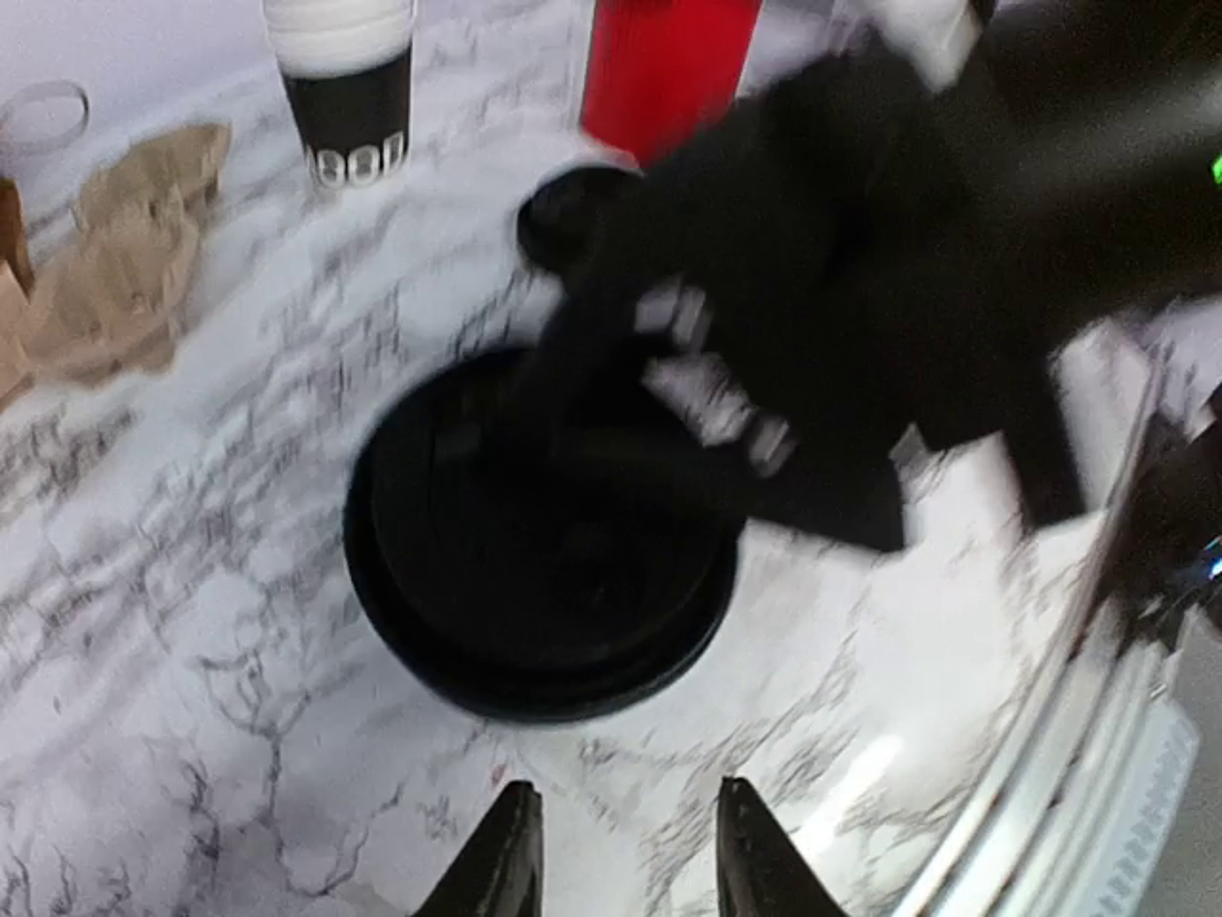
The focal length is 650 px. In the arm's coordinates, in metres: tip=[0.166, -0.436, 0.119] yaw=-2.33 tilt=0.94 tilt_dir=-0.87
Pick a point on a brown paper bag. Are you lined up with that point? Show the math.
Brown paper bag: at (111, 291)
Going straight down, the gripper lands at: (576, 799)
Offset right in the image ≈ -0.270 m
Offset up in the image ≈ 0.225 m
Image right, in the arm's axes = (cos(yaw), sin(yaw)) = (cos(-2.33), sin(-2.33)) = (-0.688, -0.725)
Image up, in the arm's axes = (-sin(yaw), cos(yaw)) = (0.725, -0.688)
Move = offset right × image right + offset up × image up = -0.270 × (-0.688, -0.725) + 0.225 × (0.725, -0.688) = (0.349, 0.041) m
Target = tip + move = (0.166, -0.436) + (0.349, 0.041) = (0.515, -0.395) m
Distance to move = √(0.349² + 0.041²) = 0.351 m
Lined up (within 0.02 m)? 0.351 ≥ 0.02, so no
